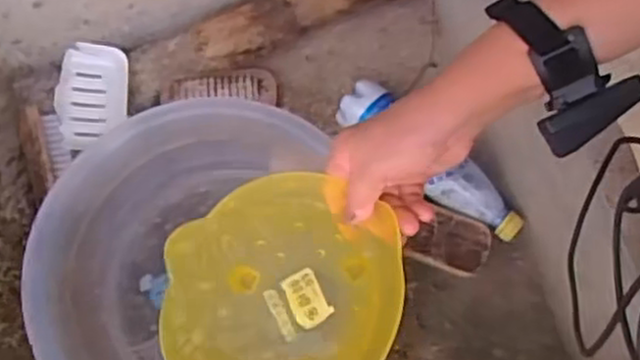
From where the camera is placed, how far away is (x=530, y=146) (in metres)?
0.741

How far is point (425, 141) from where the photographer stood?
50.6 centimetres

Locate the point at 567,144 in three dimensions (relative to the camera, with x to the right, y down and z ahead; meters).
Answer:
(0.169, -0.024, 0.506)

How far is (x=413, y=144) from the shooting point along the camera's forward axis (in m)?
0.509

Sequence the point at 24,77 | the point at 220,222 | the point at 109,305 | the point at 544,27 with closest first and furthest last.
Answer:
the point at 544,27 < the point at 220,222 < the point at 109,305 < the point at 24,77

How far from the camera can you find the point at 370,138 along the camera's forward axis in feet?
1.708

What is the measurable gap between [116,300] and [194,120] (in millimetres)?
214

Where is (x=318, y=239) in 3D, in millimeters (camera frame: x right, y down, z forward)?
(-1, 47, 585)

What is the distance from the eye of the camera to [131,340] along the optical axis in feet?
2.609

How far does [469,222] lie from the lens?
783 millimetres

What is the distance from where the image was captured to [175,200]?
2.784ft

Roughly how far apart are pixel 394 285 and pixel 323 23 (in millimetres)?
423

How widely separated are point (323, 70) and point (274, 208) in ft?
1.123

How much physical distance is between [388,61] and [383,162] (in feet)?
1.244

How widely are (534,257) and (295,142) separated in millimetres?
282

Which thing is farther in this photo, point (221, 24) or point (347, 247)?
point (221, 24)

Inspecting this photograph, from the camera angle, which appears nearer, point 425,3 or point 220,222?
point 220,222

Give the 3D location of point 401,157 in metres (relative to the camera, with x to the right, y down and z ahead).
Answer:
(0.056, -0.015, 0.512)

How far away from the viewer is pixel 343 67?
0.882 m

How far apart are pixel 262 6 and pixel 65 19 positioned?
0.704ft

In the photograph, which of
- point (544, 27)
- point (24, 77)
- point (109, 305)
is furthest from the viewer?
point (24, 77)

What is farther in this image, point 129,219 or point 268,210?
point 129,219

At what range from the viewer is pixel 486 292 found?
2.622ft
